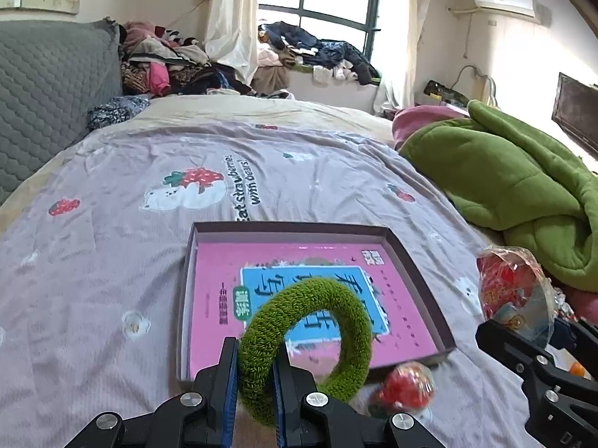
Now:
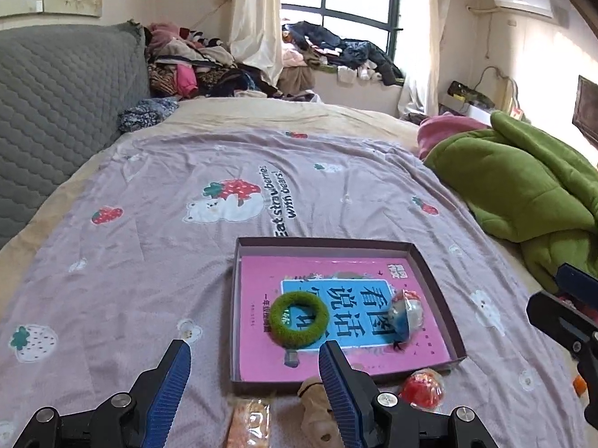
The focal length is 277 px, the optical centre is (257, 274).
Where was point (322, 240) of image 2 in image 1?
[287, 224]
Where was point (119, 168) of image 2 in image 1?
[82, 161]
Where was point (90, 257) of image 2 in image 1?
[43, 249]
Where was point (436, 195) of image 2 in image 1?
[412, 183]
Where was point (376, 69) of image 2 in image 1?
[352, 69]
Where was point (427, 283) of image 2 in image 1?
[406, 269]
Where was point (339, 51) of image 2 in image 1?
[315, 51]
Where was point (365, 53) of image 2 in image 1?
[341, 53]
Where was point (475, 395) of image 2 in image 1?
[468, 390]
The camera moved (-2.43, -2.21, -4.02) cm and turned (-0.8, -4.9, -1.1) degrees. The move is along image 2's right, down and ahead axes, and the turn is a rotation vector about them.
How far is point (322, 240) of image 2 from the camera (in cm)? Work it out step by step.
Same point in image 1: (287, 224)
Lens distortion: small
Without the rotation = (287, 224) rotated by (0.8, 4.9, 1.1) degrees = (312, 220)
Shift in y = 220 − 240 = -20 px
Pixels from centre = 220 − 274 = -54 px
Depth = (focal length × move down − pixels from centre × move ahead) / shift = (277 × (-2.21) − (-54) × (-4.02)) / (-20) = (-612.17 − 217.08) / (-20) = -829.25 / (-20) = 41.5 cm
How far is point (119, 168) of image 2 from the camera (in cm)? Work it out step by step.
Same point in image 1: (82, 161)
Lens distortion: too large to triangulate
Depth ≈ 62.5 cm
